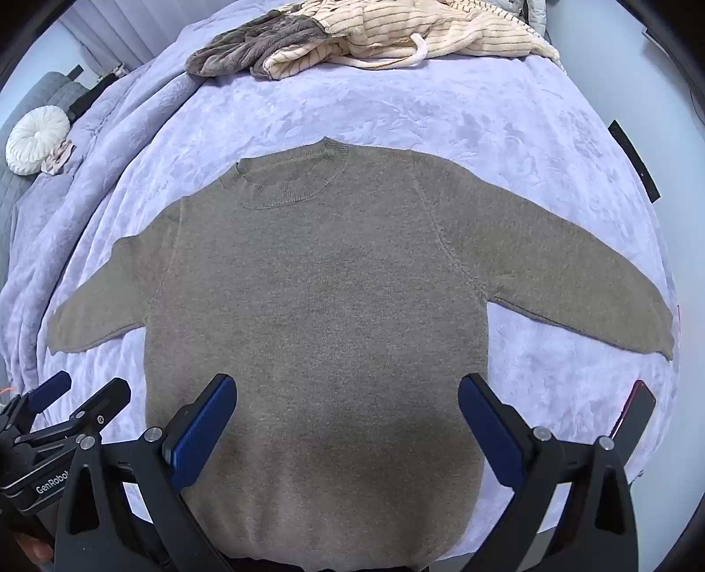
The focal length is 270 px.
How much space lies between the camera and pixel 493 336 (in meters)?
0.241

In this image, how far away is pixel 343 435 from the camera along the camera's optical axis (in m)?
0.235

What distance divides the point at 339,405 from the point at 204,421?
0.178 m

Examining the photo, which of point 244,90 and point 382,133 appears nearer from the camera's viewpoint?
point 382,133

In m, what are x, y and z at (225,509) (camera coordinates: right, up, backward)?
(-0.143, -0.248, -0.226)

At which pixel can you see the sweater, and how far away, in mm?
(317,286), 278 mm

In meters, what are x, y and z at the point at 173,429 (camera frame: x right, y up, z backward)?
(-0.057, -0.042, -0.069)

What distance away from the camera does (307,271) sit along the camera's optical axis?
0.930ft

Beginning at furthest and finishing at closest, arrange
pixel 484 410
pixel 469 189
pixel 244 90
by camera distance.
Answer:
pixel 244 90 → pixel 469 189 → pixel 484 410

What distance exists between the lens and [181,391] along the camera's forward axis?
27.2cm

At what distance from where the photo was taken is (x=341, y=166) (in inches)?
11.82

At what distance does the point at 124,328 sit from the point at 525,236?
558 millimetres

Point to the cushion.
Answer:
(37, 138)

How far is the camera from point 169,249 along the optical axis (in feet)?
1.051

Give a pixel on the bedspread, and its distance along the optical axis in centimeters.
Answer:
[441, 114], 29.9 centimeters

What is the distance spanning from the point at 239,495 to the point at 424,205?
38.9 centimetres

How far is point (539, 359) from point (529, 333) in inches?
1.19

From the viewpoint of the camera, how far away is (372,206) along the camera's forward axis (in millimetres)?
288

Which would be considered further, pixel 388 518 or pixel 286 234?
pixel 286 234

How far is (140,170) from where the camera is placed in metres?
0.375
